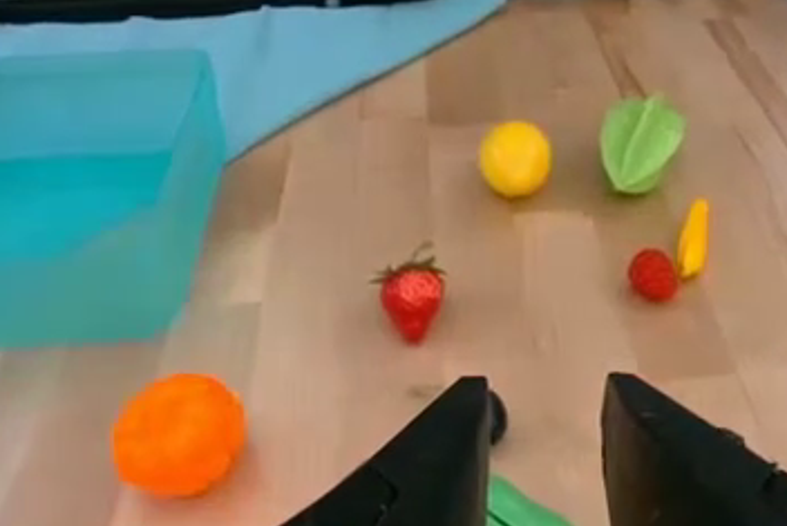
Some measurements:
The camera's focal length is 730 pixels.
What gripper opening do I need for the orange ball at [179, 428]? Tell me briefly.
Close to 50 millimeters.
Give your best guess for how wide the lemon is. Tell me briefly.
Probably around 42 millimeters.
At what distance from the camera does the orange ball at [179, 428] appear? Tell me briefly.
Its depth is about 282 millimeters.
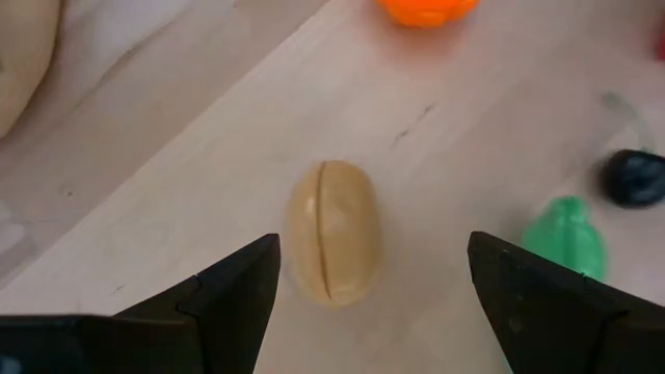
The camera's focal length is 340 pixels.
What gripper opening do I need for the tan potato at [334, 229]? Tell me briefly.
Close to 35 millimeters.
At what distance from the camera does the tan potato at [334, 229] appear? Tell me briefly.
Its depth is about 114 millimeters.
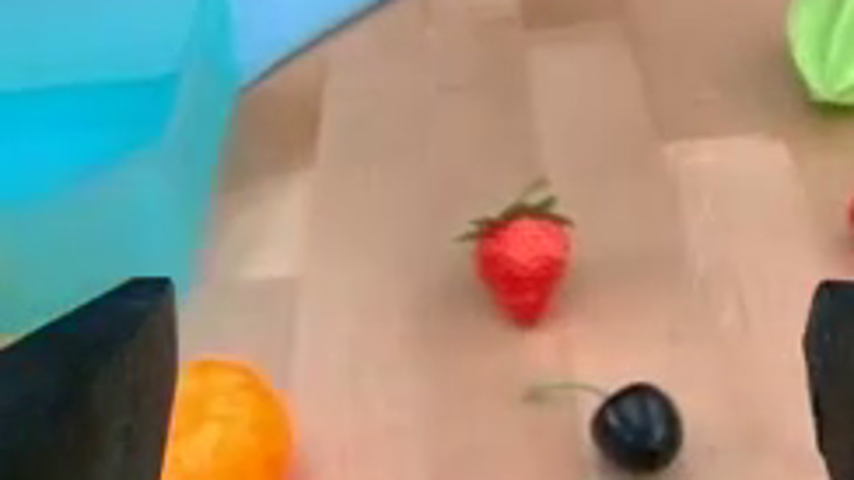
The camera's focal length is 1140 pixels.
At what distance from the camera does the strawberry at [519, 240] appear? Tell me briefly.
Its depth is about 372 millimeters.
